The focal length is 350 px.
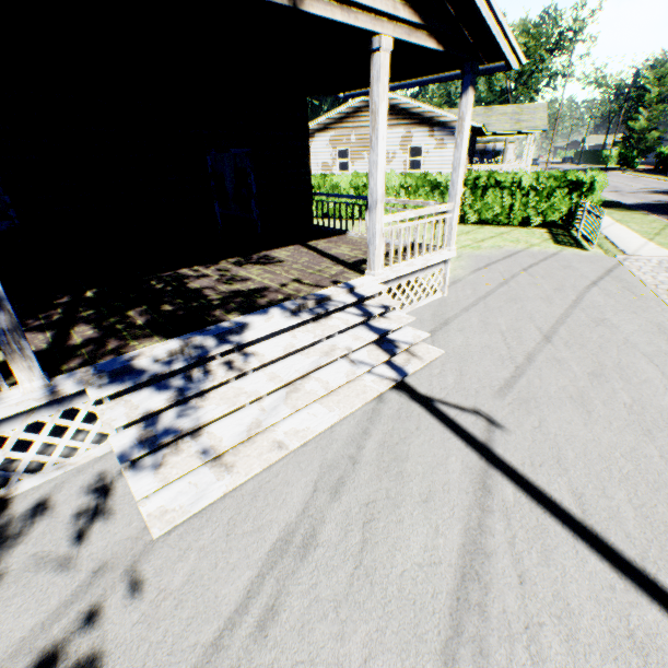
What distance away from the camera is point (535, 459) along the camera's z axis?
384 cm

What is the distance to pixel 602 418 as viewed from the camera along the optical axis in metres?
4.40

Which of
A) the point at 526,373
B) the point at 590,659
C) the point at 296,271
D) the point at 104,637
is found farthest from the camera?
the point at 296,271

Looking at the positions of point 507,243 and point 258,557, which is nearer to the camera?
point 258,557

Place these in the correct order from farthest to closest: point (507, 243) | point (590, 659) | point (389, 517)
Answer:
1. point (507, 243)
2. point (389, 517)
3. point (590, 659)

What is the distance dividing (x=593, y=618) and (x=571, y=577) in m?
0.27

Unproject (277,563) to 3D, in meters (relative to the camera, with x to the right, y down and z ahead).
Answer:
(-0.48, 1.93, 2.94)

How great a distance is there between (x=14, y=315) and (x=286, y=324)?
2773 millimetres

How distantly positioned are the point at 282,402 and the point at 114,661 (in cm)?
248

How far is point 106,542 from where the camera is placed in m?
3.15

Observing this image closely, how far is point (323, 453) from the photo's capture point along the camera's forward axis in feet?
13.2

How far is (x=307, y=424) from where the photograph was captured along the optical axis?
4180 millimetres

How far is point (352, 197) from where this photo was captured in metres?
9.48

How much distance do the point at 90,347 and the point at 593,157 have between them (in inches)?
4079

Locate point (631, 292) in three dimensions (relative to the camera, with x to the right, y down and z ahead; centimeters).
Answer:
(704, -98, 823)

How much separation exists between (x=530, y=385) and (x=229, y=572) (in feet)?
14.7

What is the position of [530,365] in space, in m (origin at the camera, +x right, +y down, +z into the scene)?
(3.12, 0.51, 5.53)

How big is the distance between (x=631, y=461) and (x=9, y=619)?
583 cm

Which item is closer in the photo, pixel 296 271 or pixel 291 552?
pixel 291 552

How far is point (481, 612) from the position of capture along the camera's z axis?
258 cm

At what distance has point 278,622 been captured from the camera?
2563mm

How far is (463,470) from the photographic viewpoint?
3.74 m

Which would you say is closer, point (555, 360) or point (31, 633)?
point (31, 633)
